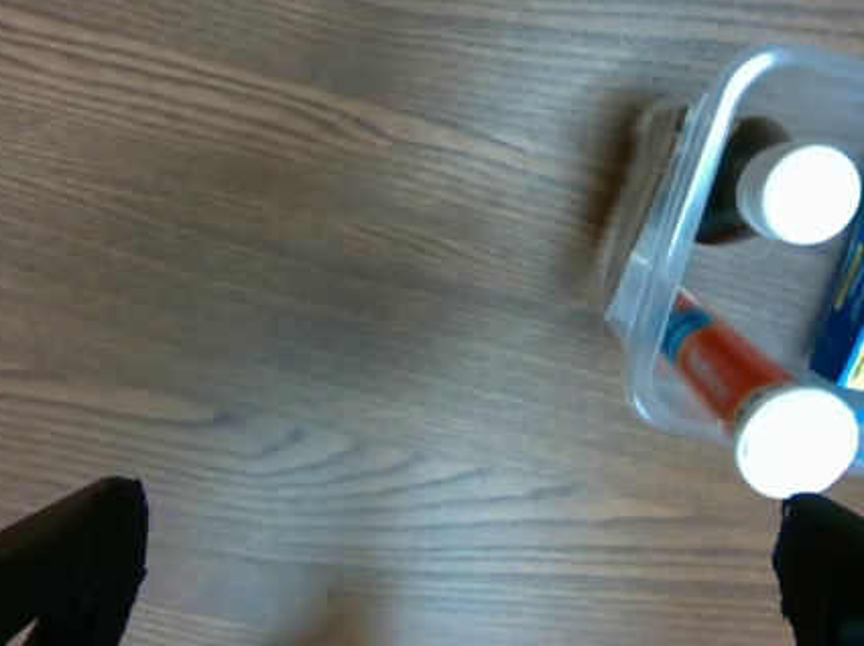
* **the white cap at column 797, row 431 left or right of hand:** right
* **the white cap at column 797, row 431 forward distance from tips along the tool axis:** 3 inches
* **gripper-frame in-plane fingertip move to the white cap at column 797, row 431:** right 4 inches and down 2 inches
